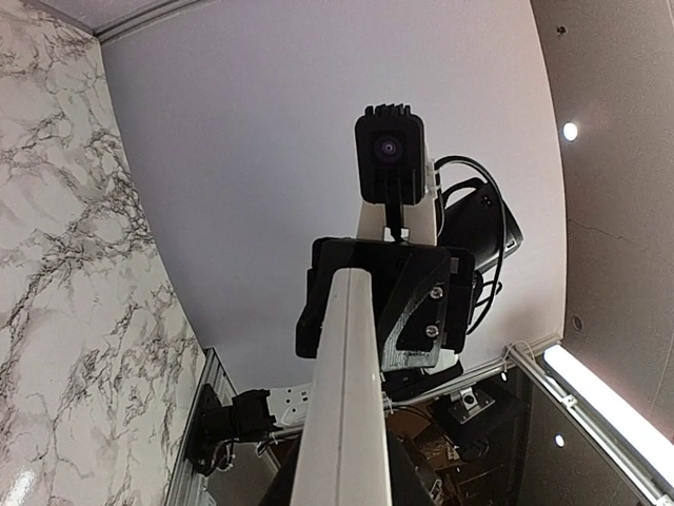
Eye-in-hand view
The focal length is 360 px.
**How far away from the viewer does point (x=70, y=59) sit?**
approximately 38.6 cm

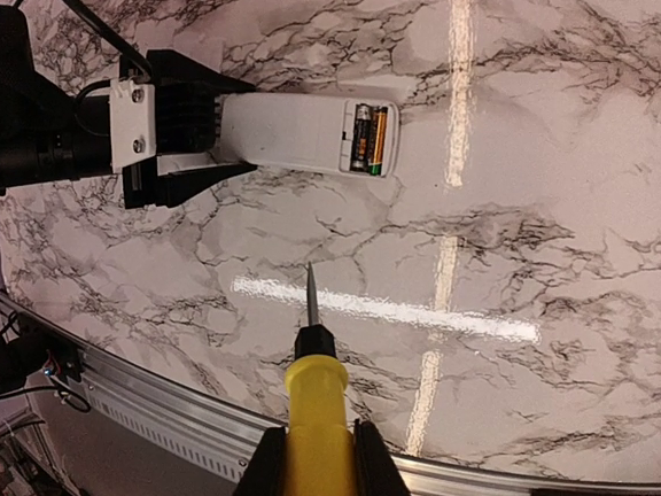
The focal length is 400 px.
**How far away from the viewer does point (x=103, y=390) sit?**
approximately 48.1 cm

